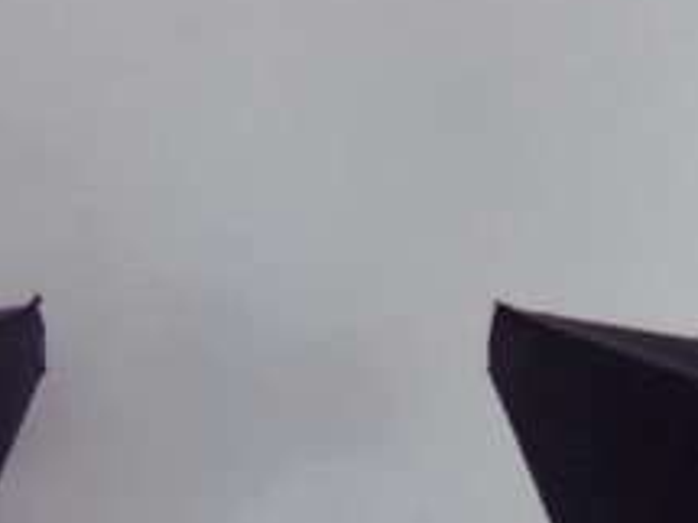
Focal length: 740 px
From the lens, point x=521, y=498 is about 7.1 in away.
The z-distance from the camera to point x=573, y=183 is 7.4 in.
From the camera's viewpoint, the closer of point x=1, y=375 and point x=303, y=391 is point x=1, y=375.
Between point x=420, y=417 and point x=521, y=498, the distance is 1.4 in.
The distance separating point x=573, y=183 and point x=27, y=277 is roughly 5.4 in.
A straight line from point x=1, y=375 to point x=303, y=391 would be 3.6 in long.
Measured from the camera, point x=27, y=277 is 6.3 in away.
